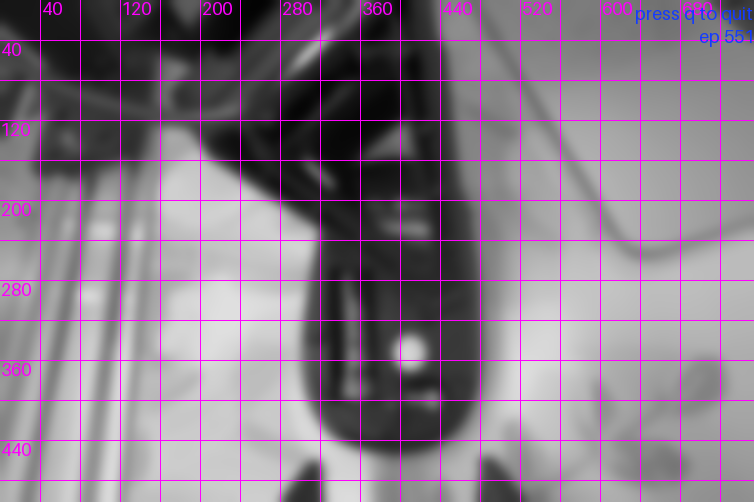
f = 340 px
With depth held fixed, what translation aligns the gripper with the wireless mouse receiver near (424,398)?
Right by 0.8 centimeters, then up by 1.2 centimeters.
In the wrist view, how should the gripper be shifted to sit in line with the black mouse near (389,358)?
Left by 0.3 centimeters, then up by 2.1 centimeters.
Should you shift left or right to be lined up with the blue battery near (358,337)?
Left.
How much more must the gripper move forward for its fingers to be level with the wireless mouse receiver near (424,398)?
~1.7 centimeters.
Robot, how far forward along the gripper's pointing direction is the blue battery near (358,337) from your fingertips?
~3.0 centimeters.
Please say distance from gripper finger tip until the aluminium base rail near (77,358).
~17.6 centimeters.
